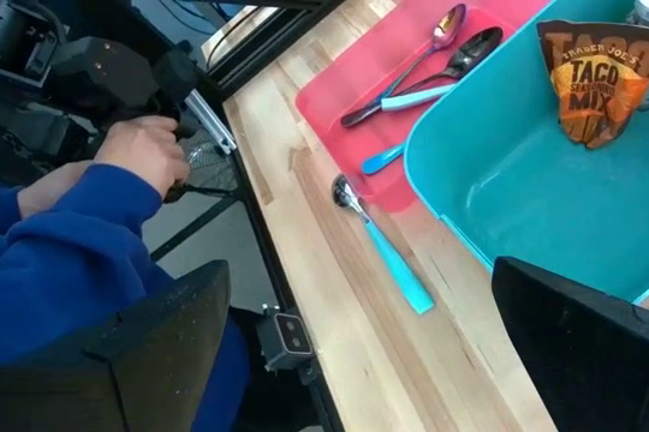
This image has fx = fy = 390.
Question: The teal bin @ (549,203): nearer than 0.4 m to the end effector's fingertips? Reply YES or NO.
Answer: YES

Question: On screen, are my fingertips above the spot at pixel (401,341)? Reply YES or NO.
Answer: YES.

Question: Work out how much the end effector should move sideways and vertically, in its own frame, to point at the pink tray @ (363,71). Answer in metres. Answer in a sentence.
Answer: Aligning the claw with the pink tray @ (363,71) in the tool frame takes 0.027 m to the right and 0.050 m up.

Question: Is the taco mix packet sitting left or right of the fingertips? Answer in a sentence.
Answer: Relative to the gripper, the taco mix packet is on the right.

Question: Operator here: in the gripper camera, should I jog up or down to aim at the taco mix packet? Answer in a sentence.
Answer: As shown by the wrist cam, the gripper reaches the taco mix packet in aim by moving up.

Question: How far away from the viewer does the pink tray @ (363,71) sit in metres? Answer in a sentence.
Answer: Looking through the camera, the pink tray is about 0.497 m away.

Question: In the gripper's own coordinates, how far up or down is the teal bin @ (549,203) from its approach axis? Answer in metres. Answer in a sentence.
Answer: The TCP, moving up or down in the gripper's own frame to center on the teal bin @ (549,203), needs to go 0.057 m down.

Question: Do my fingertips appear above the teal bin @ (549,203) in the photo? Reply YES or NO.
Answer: NO.

